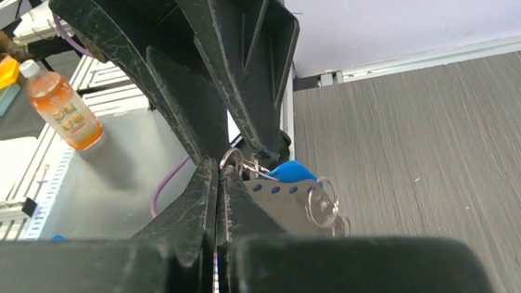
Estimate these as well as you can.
[INFO] the bottle measured width (inches): 2.9
[INFO] longest side of the bottle (inches): 8.0
